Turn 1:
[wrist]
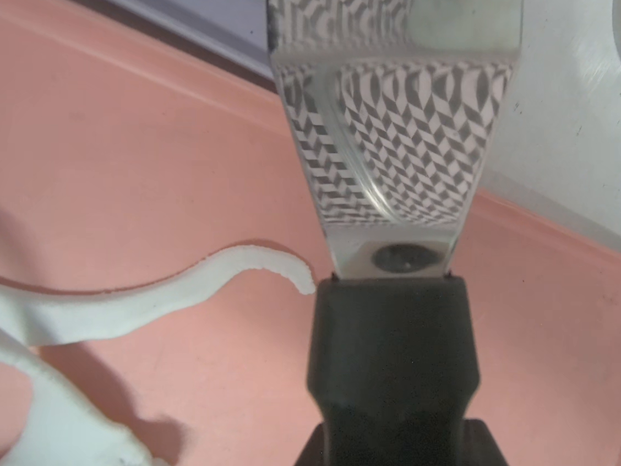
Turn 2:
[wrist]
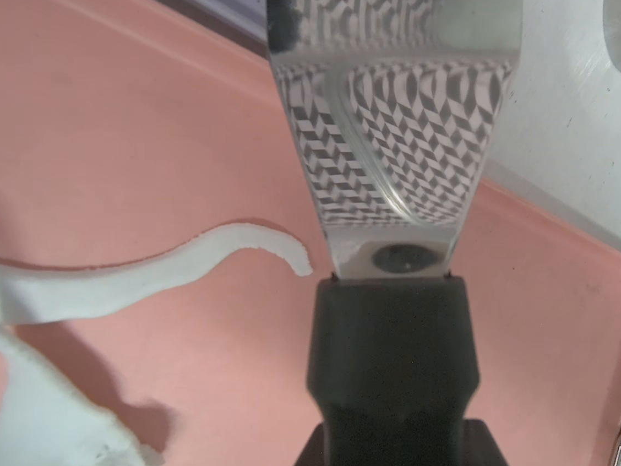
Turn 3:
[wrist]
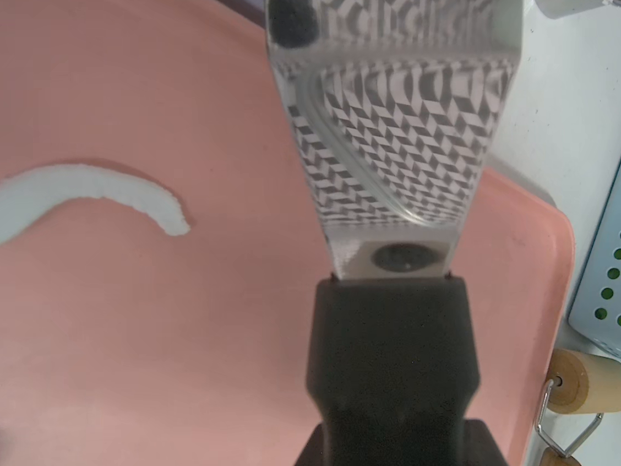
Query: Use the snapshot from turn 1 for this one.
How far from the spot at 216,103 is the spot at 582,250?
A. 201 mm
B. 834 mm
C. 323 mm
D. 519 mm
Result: A
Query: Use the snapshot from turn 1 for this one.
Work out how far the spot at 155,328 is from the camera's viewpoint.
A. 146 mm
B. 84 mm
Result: A
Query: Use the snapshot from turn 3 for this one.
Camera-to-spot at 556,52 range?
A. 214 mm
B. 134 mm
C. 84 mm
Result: A
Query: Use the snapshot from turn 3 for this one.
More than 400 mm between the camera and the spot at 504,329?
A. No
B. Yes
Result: A
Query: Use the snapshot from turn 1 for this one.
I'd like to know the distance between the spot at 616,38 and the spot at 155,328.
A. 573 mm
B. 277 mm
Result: B
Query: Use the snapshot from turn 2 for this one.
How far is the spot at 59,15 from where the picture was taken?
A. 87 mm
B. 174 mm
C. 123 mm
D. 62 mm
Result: C
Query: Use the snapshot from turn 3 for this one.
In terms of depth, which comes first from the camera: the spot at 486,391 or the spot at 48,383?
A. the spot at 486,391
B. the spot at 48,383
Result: B
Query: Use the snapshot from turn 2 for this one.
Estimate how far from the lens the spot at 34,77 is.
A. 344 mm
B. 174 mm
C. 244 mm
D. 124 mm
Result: D
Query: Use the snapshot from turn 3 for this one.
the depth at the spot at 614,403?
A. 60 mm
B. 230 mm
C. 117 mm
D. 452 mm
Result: B
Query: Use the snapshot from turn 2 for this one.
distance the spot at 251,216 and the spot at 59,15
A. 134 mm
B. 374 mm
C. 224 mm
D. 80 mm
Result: D
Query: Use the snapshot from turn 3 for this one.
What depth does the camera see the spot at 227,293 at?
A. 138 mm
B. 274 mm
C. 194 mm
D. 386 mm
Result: A
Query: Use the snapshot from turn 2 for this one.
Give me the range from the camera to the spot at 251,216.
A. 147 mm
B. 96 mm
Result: A
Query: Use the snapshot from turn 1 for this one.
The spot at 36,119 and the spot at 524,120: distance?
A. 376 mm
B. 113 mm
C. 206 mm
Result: C
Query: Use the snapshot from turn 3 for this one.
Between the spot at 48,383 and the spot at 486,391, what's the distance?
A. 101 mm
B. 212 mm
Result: B
